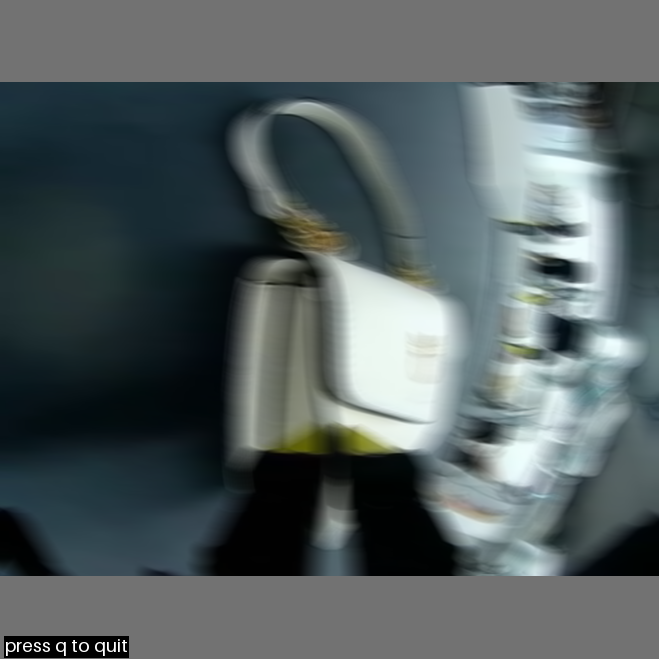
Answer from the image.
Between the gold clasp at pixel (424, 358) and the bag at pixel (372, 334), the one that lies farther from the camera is the gold clasp.
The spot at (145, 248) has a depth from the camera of 91 millimetres.
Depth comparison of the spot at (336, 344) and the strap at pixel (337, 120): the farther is the strap at pixel (337, 120).
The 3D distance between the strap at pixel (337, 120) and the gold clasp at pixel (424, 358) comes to 169 millimetres.
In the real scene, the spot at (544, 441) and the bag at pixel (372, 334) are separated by 5358 millimetres, point to point.
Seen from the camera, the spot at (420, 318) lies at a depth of 169 millimetres.
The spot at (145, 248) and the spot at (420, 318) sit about 156 millimetres from each other.
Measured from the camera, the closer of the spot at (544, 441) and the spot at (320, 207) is the spot at (320, 207).
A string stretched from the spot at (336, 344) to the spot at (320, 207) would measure 98 millimetres.
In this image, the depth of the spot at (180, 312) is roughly 109 millimetres.
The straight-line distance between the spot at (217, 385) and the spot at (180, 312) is 43 millimetres.
